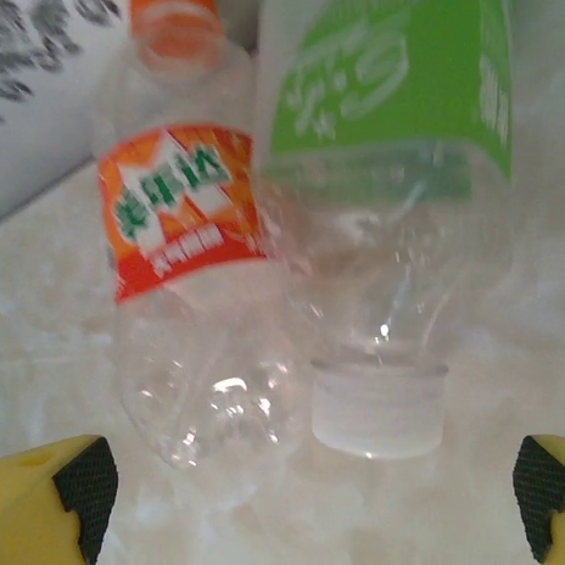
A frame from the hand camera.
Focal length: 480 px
(1) Compared with the orange-label bottle at (x=185, y=224), is the green-label bottle at (x=392, y=138) on the right or the left in the picture?
Solution: right
(2) Tell me whether the orange-label bottle at (x=185, y=224) needs to go down or up in the image to reach the green-label bottle at (x=392, y=138).
Solution: up
